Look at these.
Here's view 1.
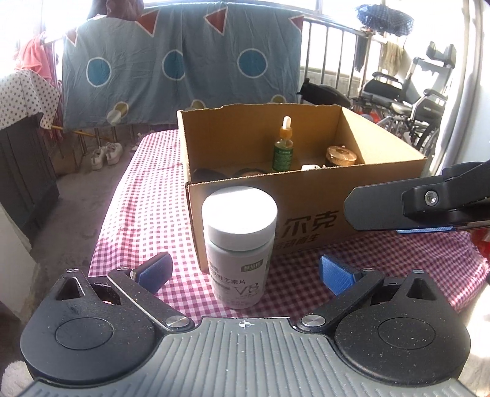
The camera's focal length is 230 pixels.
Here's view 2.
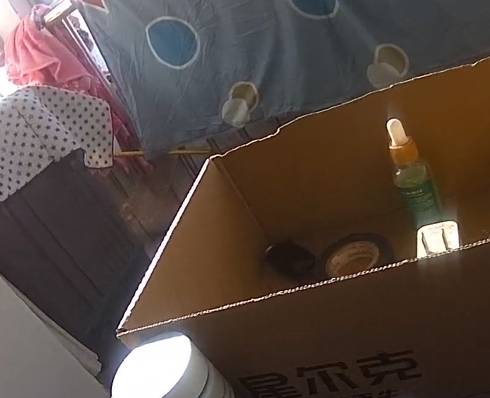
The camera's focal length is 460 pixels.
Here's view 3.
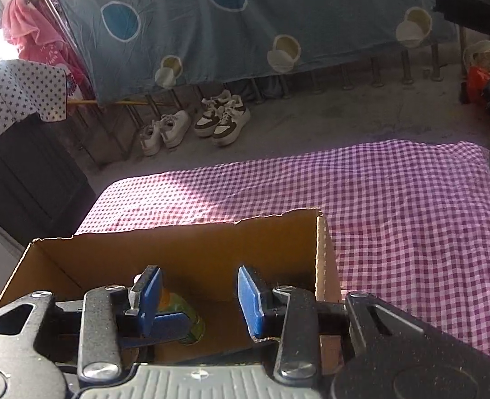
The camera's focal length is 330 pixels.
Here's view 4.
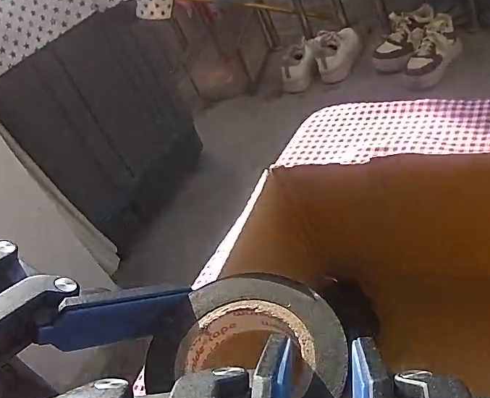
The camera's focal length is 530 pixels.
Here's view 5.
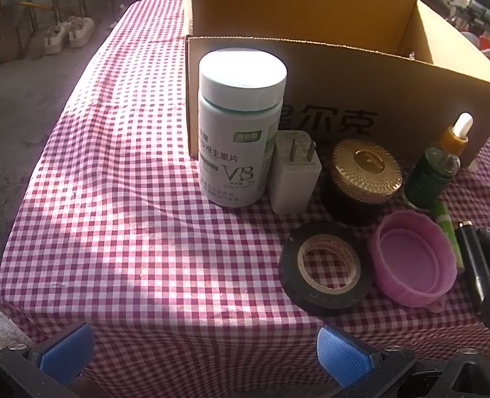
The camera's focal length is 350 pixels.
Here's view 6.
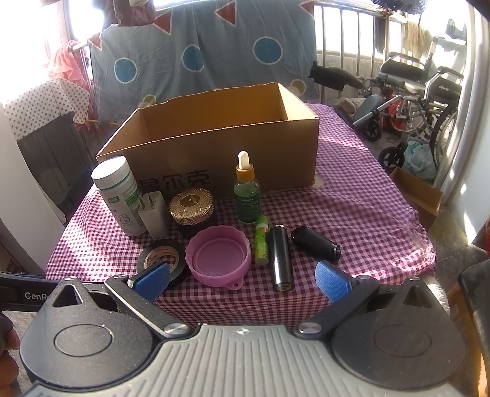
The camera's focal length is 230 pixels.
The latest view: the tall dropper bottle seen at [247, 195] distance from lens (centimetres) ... 25.5
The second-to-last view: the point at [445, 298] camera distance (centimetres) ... 22.3
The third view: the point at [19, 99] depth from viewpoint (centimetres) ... 95.3
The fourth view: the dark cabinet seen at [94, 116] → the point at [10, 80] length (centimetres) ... 23.5
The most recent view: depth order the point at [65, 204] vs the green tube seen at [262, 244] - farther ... point at [65, 204]
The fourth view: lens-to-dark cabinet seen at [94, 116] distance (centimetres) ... 117.8
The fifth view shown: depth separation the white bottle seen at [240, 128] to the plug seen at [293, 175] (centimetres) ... 2.9
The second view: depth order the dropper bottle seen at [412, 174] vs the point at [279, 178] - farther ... point at [279, 178]
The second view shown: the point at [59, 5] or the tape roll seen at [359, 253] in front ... tape roll seen at [359, 253]
